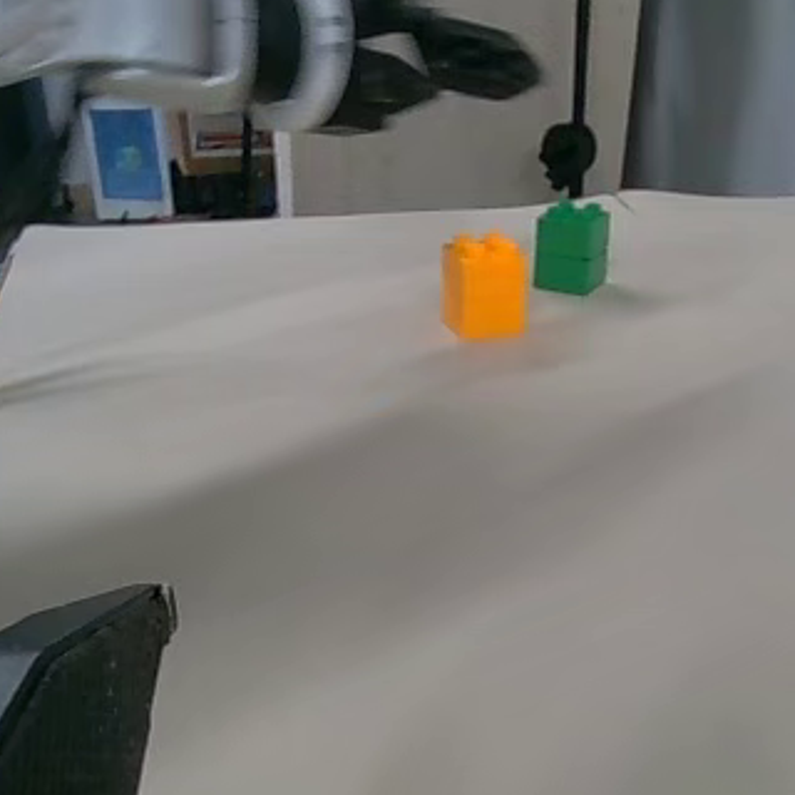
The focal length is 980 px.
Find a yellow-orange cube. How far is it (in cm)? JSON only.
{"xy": [483, 269], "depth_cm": 45.2}
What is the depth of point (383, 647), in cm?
26.0
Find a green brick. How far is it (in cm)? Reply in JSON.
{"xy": [575, 232], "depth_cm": 52.0}
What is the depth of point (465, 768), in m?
0.223
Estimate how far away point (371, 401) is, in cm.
39.9
